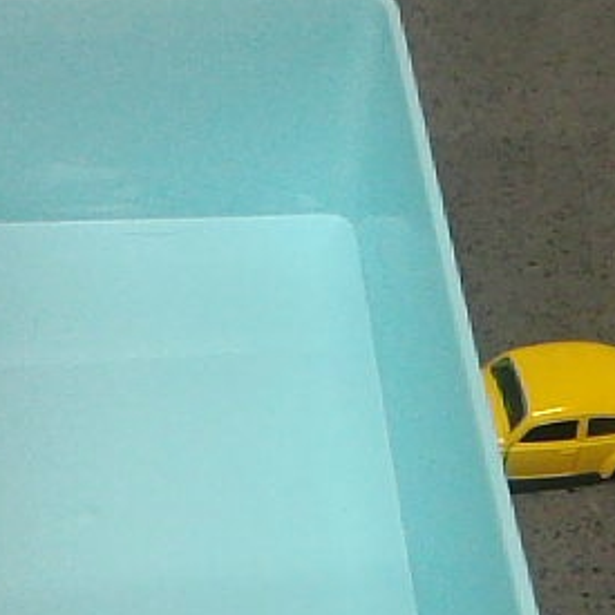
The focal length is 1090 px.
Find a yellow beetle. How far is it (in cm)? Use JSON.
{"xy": [580, 408], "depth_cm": 37.3}
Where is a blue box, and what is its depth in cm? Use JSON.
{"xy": [63, 349], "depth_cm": 41.8}
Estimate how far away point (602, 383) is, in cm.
37.9
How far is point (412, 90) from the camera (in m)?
0.358
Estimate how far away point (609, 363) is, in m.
0.385
